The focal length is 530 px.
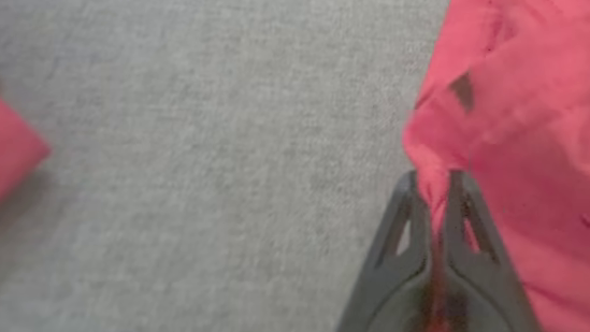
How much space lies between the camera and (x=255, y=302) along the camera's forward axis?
12.3cm

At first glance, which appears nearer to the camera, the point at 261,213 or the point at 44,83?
the point at 261,213

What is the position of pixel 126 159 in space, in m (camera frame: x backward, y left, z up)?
(-0.144, 0.040, 0.002)

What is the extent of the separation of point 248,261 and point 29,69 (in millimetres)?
85

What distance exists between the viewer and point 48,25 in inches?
6.77

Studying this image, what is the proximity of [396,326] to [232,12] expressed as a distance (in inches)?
4.97

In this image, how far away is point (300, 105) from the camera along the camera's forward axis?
0.149 m

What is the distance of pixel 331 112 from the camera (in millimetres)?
148

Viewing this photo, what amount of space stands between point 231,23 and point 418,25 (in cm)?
5.8

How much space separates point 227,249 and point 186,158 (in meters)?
0.028

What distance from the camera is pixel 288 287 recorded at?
124 millimetres

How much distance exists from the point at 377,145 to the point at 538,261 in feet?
0.176

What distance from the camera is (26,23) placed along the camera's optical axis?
17.3cm

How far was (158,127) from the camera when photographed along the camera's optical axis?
0.488ft

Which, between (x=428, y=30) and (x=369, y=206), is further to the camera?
(x=428, y=30)

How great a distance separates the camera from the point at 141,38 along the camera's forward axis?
0.167 m

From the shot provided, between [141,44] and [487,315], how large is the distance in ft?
0.429

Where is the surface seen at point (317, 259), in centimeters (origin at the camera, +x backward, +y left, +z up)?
(-12.6, -0.6, -2.2)

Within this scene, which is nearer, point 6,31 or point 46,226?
point 46,226

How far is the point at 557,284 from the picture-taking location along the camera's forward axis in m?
0.105

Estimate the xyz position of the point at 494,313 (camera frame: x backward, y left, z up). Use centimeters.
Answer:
(-6.9, -2.7, -2.1)
